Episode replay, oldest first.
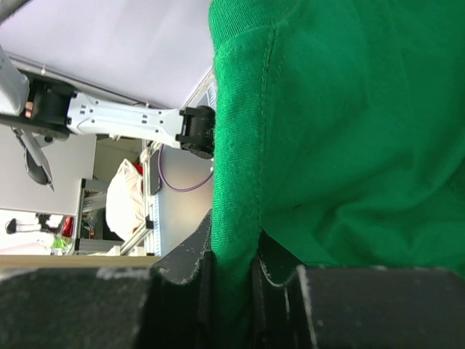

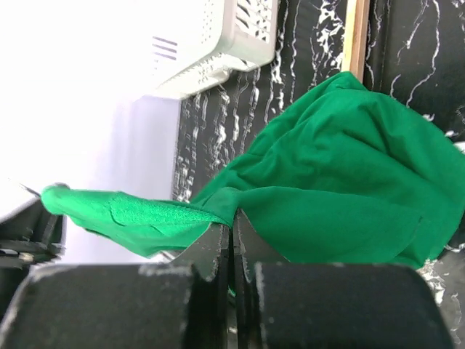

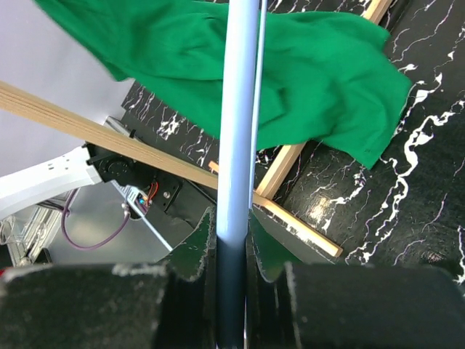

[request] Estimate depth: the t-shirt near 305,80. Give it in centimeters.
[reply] 39.7 cm
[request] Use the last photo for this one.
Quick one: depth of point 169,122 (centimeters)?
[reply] 66.1 cm
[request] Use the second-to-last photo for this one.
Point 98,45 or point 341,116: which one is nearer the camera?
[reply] Point 341,116
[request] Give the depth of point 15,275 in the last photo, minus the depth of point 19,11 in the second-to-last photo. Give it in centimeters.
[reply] -58.6 cm
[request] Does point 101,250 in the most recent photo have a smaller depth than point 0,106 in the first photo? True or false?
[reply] False
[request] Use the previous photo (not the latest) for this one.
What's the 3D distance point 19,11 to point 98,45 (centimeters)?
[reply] 16.0 cm
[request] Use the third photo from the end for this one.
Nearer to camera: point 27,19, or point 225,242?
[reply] Point 225,242
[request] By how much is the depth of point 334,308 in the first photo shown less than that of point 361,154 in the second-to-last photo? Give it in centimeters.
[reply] 26.5 cm
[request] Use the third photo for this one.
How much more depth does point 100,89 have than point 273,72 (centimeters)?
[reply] 36.6 cm
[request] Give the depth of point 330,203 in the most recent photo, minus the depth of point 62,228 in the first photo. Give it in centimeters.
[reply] -213.9 cm
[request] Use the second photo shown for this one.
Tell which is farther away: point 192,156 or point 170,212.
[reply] Point 192,156
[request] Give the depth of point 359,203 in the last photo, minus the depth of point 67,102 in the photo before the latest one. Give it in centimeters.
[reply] -29.9 cm
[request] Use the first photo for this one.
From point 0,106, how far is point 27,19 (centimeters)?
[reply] 31.4 cm
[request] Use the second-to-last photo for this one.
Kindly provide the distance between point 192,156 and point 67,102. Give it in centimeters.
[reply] 32.6 cm
